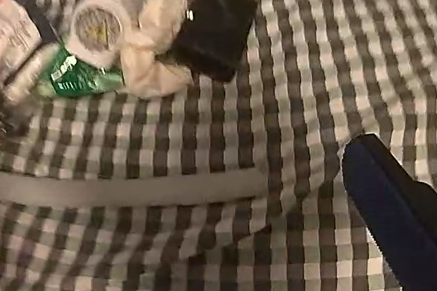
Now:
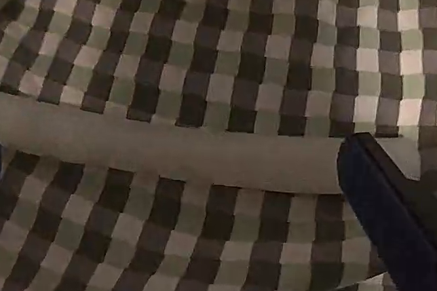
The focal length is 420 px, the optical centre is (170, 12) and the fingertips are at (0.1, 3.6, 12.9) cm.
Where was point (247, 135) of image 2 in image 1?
[161, 178]
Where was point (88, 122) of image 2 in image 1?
[76, 186]
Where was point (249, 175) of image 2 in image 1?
[163, 197]
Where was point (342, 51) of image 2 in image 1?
[214, 126]
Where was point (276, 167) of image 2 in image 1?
[177, 191]
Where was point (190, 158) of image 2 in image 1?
[132, 195]
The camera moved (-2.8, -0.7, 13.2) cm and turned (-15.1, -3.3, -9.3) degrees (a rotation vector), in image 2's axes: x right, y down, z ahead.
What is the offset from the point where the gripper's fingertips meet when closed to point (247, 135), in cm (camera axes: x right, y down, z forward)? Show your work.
Same point in image 1: (161, 178)
Lens distortion: too large to triangulate
Depth by eye ≈ 13.7 cm
Right of the camera ≈ 2.6 cm
Down from the camera ≈ 4.2 cm
From the fingertips = (right, down, depth) - fingertips = (2.6, 4.2, 13.7) - (0.1, 3.6, 12.9) = (2.5, 0.6, 0.8) cm
Between the fingers? maybe
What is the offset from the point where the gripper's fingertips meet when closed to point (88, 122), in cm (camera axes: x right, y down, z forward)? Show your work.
Same point in image 1: (76, 186)
Lens distortion: too large to triangulate
Depth by eye ≈ 14.5 cm
Right of the camera = (x - centre x) × depth / focal length = (88 - 170) × 14.5 / 420 = -2.8 cm
Down from the camera = (y - centre y) × depth / focal length = (122 - 12) × 14.5 / 420 = 3.8 cm
From the fingertips = (right, down, depth) - fingertips = (-2.8, 3.8, 14.5) - (0.1, 3.6, 12.9) = (-2.9, 0.2, 1.6) cm
Between the fingers? maybe
